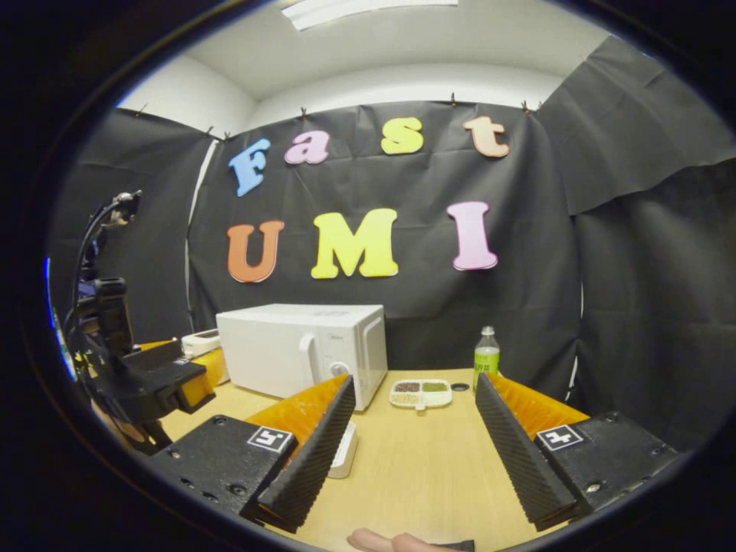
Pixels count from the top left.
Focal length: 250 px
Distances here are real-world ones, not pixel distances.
Operator: what is distance between the spot at <513, 205> and the spot at <234, 188>
Tell me briefly.
Robot: 1.344 m or so.
Operator: The spot at <530, 123> is how far from the camera? Tell me briefly.
Robot: Roughly 0.807 m.
Operator: Answer this for the image: the spot at <356, 323> closer to the camera than the spot at <345, 232>? Yes or no?
Robot: Yes
Operator: What is the Euclidean distance between the spot at <281, 317> and the spot at <530, 123>? Tell me briefly.
Robot: About 1.425 m apart.
Operator: Depth reading at the spot at <234, 188>? Tell me briefly.
Robot: 1.104 m or so.
